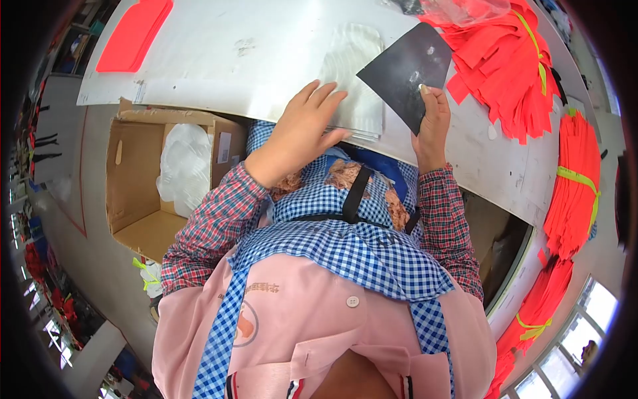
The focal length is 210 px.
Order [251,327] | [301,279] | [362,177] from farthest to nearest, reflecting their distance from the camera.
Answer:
[362,177] → [301,279] → [251,327]

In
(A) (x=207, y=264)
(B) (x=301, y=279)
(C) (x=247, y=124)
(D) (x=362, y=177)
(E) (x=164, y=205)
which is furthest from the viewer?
(E) (x=164, y=205)

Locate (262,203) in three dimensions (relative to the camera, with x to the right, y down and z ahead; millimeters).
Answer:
(-102, 2, 361)

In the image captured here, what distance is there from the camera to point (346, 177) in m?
0.386

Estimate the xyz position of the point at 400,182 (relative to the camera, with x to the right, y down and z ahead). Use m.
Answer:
(0.189, -0.047, 0.454)

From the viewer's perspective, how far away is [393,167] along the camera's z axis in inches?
18.39

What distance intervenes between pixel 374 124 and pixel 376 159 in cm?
12.7

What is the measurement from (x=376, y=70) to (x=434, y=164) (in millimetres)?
176

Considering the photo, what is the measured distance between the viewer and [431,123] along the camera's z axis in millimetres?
270

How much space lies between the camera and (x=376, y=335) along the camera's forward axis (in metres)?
0.137

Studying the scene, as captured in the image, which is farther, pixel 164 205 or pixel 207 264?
pixel 164 205

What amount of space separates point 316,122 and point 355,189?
0.463ft

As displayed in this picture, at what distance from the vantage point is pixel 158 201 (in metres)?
0.611

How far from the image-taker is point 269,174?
9.96 inches

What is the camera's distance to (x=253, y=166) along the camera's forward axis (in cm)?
25.5

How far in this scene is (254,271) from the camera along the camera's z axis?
0.589 feet

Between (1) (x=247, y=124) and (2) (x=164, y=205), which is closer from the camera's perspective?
(1) (x=247, y=124)

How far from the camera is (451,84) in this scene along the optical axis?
1.199 feet

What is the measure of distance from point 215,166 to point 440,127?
0.396m

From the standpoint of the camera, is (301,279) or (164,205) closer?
(301,279)

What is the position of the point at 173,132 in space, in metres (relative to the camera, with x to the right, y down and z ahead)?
(-0.494, -0.235, 0.532)

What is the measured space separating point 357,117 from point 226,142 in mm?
261

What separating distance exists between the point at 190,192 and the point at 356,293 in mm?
635
